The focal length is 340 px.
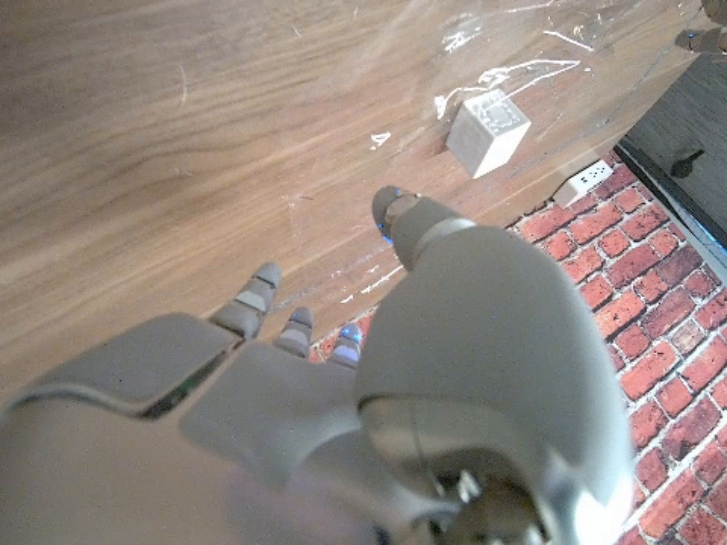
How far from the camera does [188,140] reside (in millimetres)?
213

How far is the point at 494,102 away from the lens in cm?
36.3

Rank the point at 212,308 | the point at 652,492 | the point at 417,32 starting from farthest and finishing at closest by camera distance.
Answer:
the point at 652,492
the point at 212,308
the point at 417,32

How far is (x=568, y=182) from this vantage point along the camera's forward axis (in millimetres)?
852

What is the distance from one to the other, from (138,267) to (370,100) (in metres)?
0.221

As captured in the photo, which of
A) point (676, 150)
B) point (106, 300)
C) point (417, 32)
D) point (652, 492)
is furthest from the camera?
point (676, 150)

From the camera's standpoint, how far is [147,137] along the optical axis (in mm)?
198

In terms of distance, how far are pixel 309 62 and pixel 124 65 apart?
10.0 cm

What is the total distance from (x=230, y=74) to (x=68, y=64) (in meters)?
0.071

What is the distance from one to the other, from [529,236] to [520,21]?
66.0 centimetres

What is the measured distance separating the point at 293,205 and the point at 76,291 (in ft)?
0.579

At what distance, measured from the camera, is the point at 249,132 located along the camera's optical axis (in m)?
0.232

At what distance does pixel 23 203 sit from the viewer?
190 mm

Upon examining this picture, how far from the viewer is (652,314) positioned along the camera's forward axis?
32.53 inches

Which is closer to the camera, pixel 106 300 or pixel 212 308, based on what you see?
pixel 106 300

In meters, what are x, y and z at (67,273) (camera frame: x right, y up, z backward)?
(-0.205, -0.001, -0.240)

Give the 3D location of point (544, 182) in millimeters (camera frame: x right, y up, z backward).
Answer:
(413, 188, -763)

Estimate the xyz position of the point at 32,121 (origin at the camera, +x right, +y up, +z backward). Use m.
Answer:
(-0.154, 0.065, -0.164)

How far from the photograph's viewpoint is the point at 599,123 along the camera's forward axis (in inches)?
25.60

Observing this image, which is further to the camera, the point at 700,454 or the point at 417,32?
the point at 700,454

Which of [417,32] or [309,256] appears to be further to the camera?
[309,256]

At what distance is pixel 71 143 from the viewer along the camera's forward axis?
180 mm

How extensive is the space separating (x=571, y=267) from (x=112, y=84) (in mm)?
952
